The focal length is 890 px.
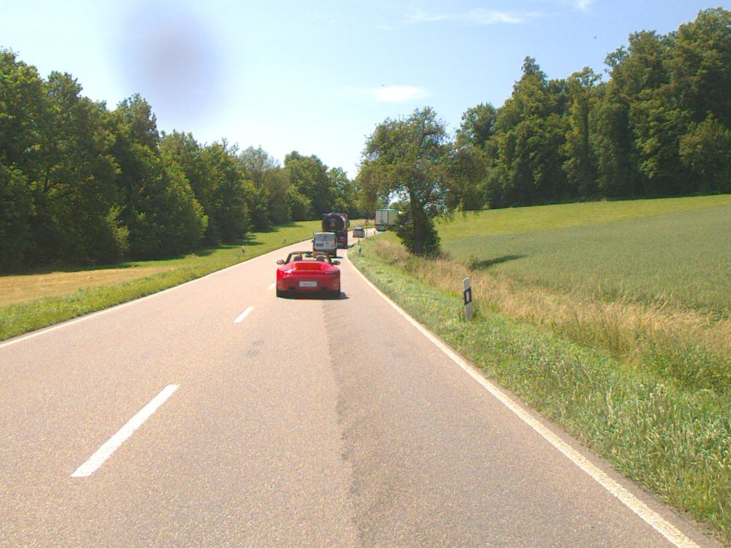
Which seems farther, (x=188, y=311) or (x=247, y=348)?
(x=188, y=311)

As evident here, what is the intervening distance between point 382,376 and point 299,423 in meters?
2.92

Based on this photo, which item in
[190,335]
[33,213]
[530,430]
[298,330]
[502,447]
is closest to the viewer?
[502,447]

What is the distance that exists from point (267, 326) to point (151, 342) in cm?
303

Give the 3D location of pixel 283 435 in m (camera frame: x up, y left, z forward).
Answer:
(-1.26, 0.67, 7.29)

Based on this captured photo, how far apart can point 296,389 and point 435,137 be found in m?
58.7

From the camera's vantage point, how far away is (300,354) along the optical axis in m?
12.6

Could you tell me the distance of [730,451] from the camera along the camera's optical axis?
555 centimetres

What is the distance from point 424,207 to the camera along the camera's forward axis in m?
63.3

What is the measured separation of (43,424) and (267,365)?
399cm

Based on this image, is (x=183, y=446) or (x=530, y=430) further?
(x=530, y=430)

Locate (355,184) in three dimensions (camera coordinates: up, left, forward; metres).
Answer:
(6.75, 0.75, 70.41)

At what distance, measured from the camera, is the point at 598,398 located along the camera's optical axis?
26.5ft

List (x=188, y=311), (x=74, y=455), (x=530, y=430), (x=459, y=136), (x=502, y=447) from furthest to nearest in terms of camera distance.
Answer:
(x=459, y=136), (x=188, y=311), (x=530, y=430), (x=502, y=447), (x=74, y=455)

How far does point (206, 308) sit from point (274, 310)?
197cm

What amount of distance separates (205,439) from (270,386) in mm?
2703

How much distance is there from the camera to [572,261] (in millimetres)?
50211

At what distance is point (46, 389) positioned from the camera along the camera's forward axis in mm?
9652

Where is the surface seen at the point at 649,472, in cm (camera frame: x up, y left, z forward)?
(-128, -193, 619)

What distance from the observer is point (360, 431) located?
7490 mm

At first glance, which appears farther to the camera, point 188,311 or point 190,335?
point 188,311

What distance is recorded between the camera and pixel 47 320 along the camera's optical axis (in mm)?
17925

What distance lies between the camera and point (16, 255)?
3054 inches
